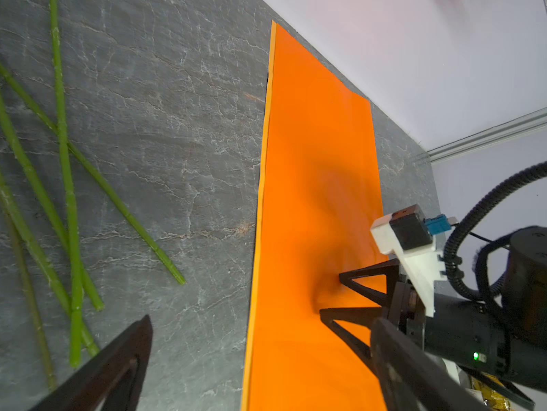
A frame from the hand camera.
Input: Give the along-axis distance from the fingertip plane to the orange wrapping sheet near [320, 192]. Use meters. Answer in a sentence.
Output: The orange wrapping sheet near [320, 192] lies ahead of the gripper tips, along the gripper axis, by 0.260 m.
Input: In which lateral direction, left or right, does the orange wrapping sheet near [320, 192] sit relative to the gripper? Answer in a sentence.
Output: With respect to the fingers, the orange wrapping sheet near [320, 192] is located on the right.
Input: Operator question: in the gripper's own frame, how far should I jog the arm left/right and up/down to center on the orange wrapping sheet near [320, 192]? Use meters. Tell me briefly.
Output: You'd move 0.105 m right and 0.058 m down.
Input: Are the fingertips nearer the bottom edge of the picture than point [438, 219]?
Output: Yes.
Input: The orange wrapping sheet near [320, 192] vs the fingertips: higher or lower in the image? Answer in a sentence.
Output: The orange wrapping sheet near [320, 192] is higher in the image.
